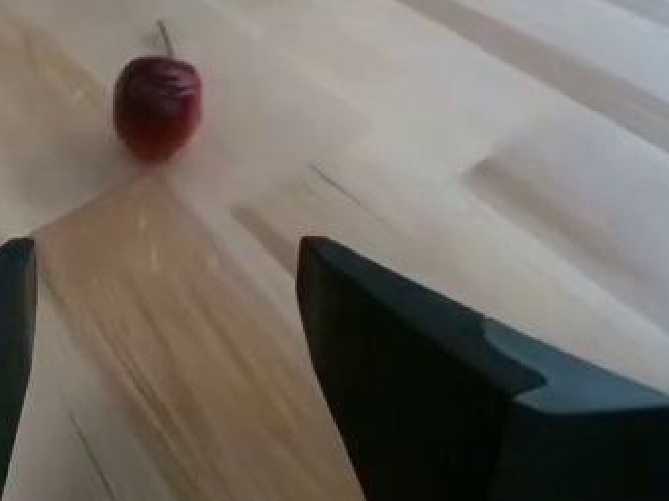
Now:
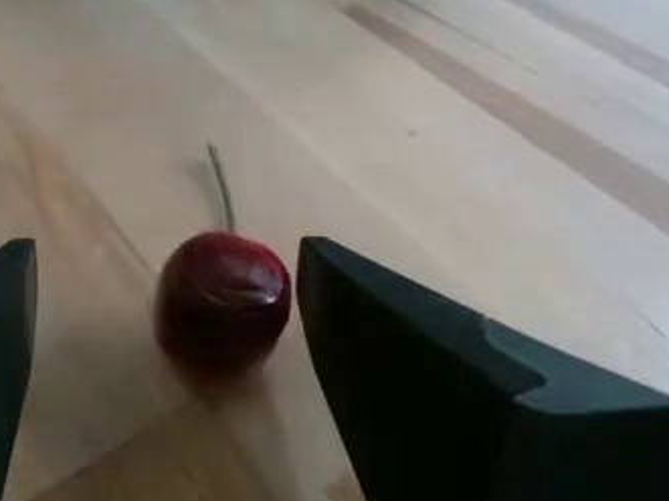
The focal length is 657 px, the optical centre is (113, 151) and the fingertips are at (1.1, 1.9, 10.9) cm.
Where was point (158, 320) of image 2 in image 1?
[115, 120]
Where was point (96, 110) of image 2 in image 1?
[78, 9]
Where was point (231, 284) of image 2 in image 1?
[160, 76]
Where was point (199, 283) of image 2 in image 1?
[139, 82]
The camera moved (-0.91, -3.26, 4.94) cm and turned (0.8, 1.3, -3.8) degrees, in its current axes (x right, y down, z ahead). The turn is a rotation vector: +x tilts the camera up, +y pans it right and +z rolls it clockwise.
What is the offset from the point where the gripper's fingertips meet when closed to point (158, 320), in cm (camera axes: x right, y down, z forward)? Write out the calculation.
Match in image 1: (115, 120)
Lens distortion: small
With the camera's turn undone = (115, 120) rotated by (-0.8, -1.3, 3.8) degrees = (102, 129)
Disparity in y = 129 - 320 = -191 px
Pixels from centre = 129 - 151 = -22 px
Depth = (focal length * move down - pixels from centre * move ahead) / disparity = (657 * (-3.26) - (-22) * 4.94) / (-191) = (-2141.82 - (-108.68)) / (-191) = -2033.14 / (-191) = 10.6 cm
Right of the camera = (x - centre x) * depth / focal length = (158 - 113) * 10.6 / 657 = 0.7 cm
Down from the camera = (y - centre y) * depth / focal length = (320 - 151) * 10.6 / 657 = 2.7 cm
From the fingertips = (right, down, depth) - fingertips = (0.7, 2.7, 10.6) - (1.1, 1.9, 10.9) = (-0.4, 0.8, -0.3) cm
Between the fingers? yes
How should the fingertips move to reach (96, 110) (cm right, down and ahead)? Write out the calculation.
Match in image 1: (78, 9)
Lens distortion: small
With the camera's turn undone = (78, 9) rotated by (-0.8, -1.3, 3.8) degrees = (72, 16)
Disparity in y = 16 - 110 = -94 px
Pixels from centre = 16 - 151 = -135 px
Depth = (focal length * move down - pixels from centre * move ahead) / disparity = (657 * (-3.26) - (-135) * 4.94) / (-94) = (-2141.82 - (-666.9)) / (-94) = -1474.92 / (-94) = 15.7 cm
Right of the camera = (x - centre x) * depth / focal length = (96 - 113) * 15.7 / 657 = -0.4 cm
Down from the camera = (y - centre y) * depth / focal length = (110 - 151) * 15.7 / 657 = -1.0 cm
From the fingertips = (right, down, depth) - fingertips = (-0.4, -1.0, 15.7) - (1.1, 1.9, 10.9) = (-1.5, -2.9, 4.8) cm
Between the fingers? no
